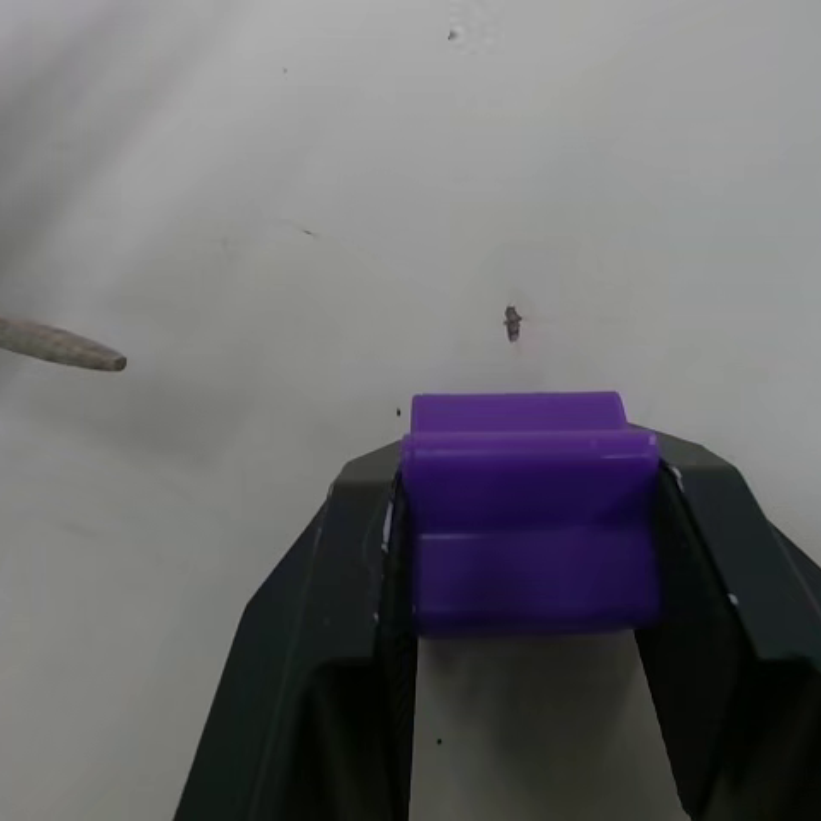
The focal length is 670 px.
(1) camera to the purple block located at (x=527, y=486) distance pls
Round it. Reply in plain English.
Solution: The purple block located at (x=527, y=486) has a depth from the camera of 3 inches.
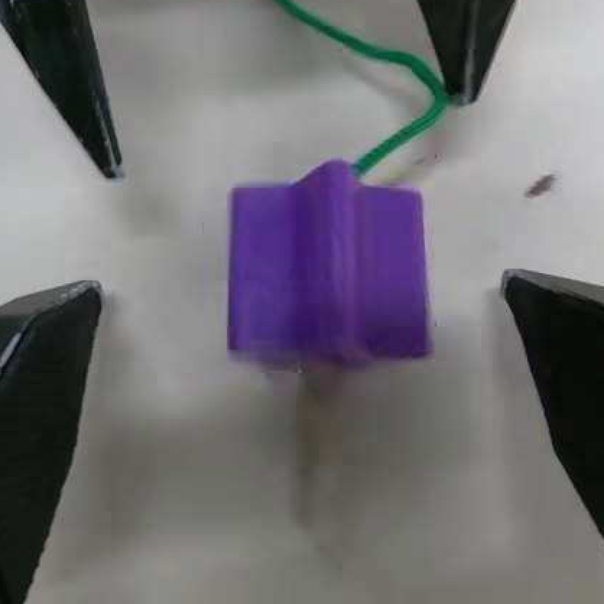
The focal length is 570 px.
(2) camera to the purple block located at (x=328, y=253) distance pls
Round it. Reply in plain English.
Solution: The purple block located at (x=328, y=253) has a depth from the camera of 3 inches.
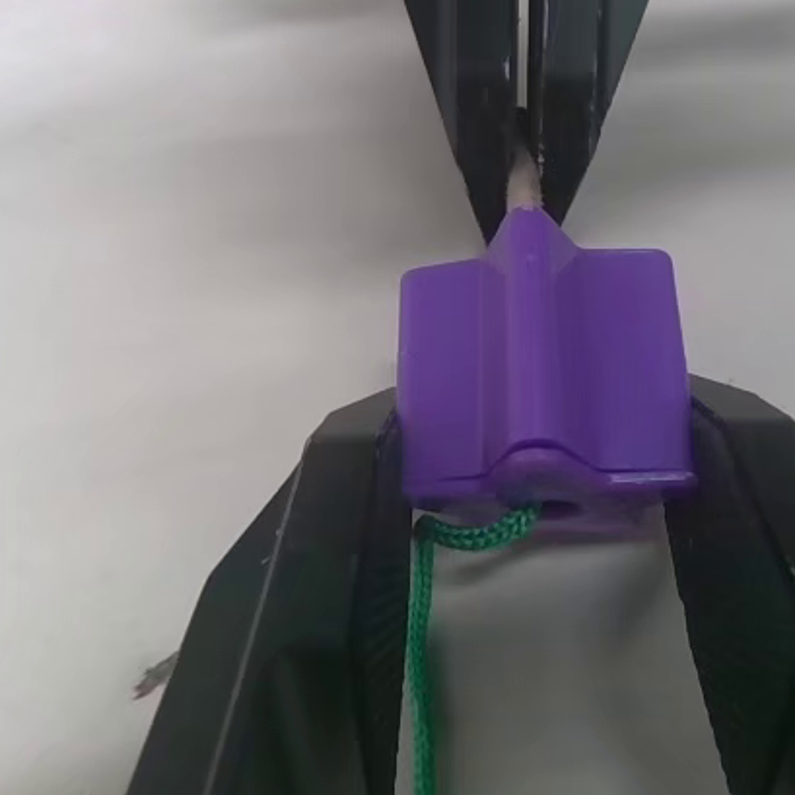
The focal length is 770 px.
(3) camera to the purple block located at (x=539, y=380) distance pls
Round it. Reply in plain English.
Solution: The purple block located at (x=539, y=380) has a depth from the camera of 3 inches.
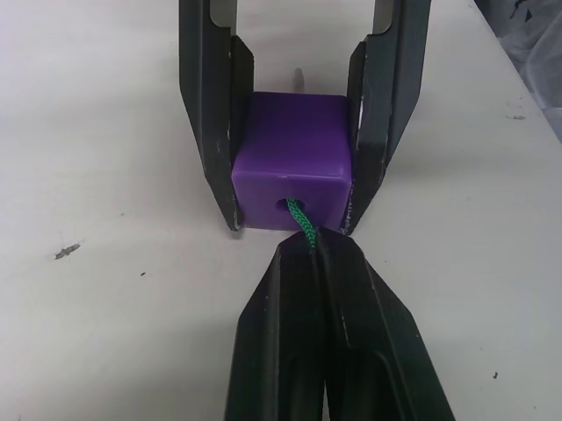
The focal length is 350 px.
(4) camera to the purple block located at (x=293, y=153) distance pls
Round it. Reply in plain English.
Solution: The purple block located at (x=293, y=153) has a depth from the camera of 3 inches.
